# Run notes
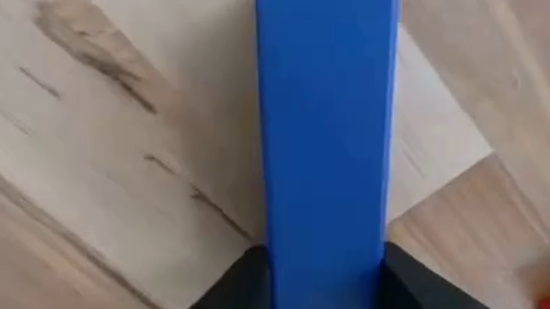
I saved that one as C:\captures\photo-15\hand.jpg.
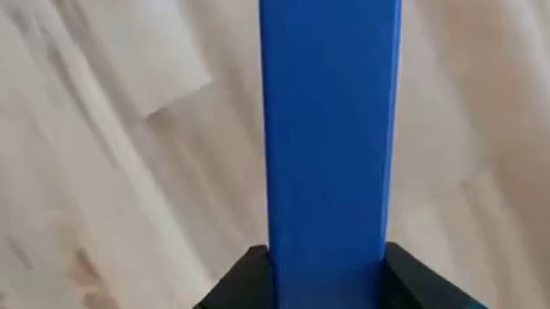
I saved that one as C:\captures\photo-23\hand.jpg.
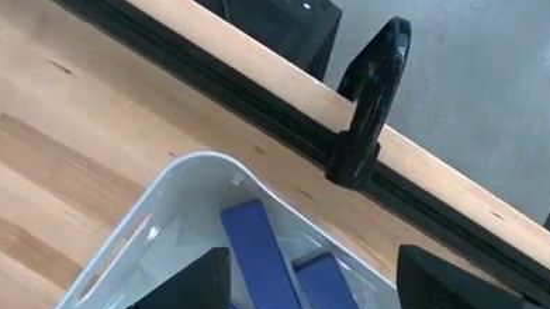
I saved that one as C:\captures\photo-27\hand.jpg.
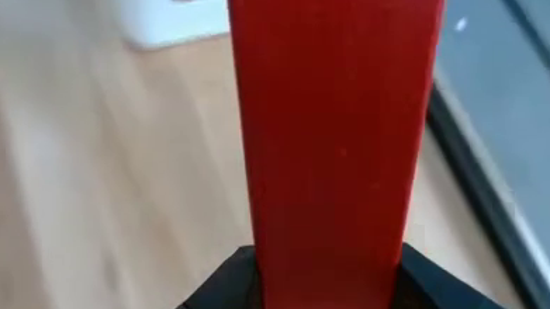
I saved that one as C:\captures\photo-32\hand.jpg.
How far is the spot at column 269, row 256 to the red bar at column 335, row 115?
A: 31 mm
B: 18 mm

A: 31 mm

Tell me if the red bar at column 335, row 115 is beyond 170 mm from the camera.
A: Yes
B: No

B: No

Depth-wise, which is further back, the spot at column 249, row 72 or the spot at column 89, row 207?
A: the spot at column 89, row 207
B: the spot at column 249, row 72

A: the spot at column 89, row 207

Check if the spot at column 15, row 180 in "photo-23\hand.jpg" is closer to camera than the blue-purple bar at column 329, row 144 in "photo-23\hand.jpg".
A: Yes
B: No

B: No

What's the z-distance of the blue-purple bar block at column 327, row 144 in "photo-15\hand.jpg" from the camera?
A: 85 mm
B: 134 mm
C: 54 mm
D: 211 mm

A: 85 mm

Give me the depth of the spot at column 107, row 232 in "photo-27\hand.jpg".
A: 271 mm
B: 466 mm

A: 271 mm

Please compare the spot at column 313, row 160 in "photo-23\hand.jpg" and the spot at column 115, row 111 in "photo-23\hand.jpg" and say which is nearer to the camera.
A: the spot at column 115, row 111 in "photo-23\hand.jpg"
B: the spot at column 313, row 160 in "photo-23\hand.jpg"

B: the spot at column 313, row 160 in "photo-23\hand.jpg"

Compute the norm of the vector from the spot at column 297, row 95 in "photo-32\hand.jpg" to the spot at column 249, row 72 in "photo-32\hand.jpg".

8 mm

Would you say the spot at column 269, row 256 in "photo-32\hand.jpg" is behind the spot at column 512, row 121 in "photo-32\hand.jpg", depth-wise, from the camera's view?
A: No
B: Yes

A: No

